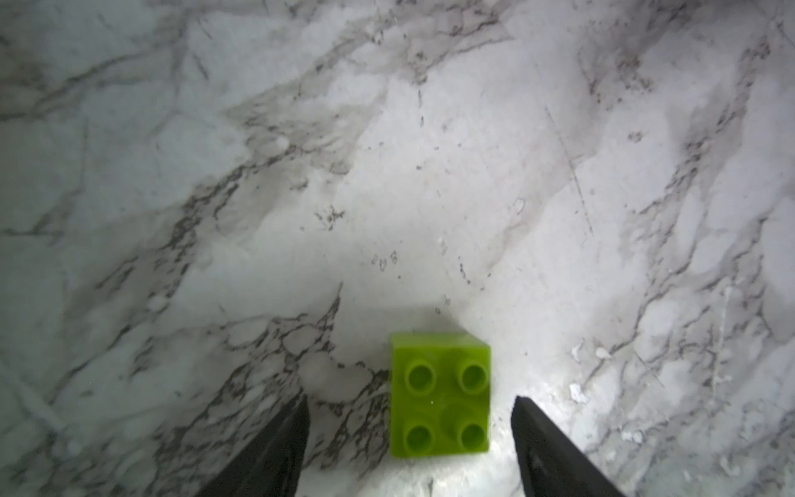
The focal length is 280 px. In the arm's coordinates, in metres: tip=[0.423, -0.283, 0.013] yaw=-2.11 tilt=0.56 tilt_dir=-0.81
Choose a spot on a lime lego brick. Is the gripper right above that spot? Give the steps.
Lime lego brick: at (440, 363)
Spot straight below the gripper: (406, 410)
Offset right in the picture ≈ 0.009 m
Offset up in the picture ≈ 0.017 m
Picture right, in the arm's axes = (cos(yaw), sin(yaw)) = (cos(-2.11), sin(-2.11)) = (-0.513, -0.858)
Picture up, in the arm's axes = (-sin(yaw), cos(yaw)) = (0.858, -0.513)
Move = offset right × picture right + offset up × picture up = 0.009 × (-0.513, -0.858) + 0.017 × (0.858, -0.513) = (0.010, -0.016) m
New position = tip + move = (0.423, -0.283) + (0.010, -0.016) = (0.433, -0.299) m
Distance to move = √(0.010² + (-0.016)²) = 0.019 m
Lined up (within 0.02 m)? 0.019 < 0.02, so yes
